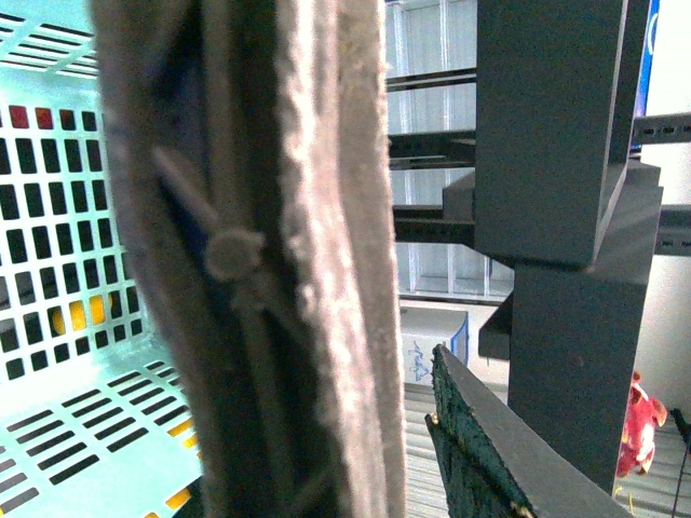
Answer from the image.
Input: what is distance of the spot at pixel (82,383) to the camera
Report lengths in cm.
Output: about 31.1 cm
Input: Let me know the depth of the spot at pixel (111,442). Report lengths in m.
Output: about 0.261 m
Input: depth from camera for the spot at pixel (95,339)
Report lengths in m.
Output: about 0.320 m
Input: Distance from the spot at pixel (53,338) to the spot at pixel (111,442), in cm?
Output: about 9.2 cm
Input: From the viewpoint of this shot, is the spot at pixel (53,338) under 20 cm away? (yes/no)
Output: no
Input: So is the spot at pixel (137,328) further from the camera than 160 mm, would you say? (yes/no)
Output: yes
